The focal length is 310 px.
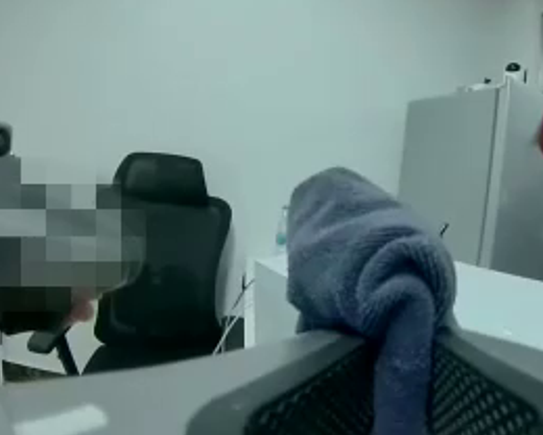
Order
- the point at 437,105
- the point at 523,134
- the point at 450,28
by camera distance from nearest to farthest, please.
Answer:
the point at 523,134 < the point at 437,105 < the point at 450,28

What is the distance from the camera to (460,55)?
1249 millimetres

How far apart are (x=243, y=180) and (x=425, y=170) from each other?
73.9cm

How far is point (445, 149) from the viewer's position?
984 mm

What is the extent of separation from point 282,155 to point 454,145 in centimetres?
69.8

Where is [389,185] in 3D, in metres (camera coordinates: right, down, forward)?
(0.528, -0.143, 1.372)

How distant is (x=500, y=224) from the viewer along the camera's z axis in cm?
76.8

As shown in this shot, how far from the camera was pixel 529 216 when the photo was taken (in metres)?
0.803

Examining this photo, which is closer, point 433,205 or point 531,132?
point 531,132

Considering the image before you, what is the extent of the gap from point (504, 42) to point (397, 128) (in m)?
0.872

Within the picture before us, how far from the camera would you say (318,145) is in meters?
1.331

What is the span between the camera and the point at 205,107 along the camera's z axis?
1293 mm

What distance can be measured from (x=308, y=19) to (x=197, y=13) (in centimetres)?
46.5

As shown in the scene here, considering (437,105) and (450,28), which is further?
(450,28)

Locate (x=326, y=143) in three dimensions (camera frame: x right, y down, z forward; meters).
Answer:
(0.225, -0.316, 1.331)

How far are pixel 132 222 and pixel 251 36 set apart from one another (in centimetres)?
85.2

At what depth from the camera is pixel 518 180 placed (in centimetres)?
75.9

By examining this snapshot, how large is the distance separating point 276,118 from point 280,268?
3.083 ft

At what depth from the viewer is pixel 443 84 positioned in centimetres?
128.1

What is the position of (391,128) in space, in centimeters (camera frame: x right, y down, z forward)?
(52.4, -40.3, 132.1)

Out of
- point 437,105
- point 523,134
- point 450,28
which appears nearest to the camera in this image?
point 523,134

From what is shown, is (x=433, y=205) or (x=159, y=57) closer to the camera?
(x=433, y=205)

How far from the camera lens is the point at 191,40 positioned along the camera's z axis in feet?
4.067
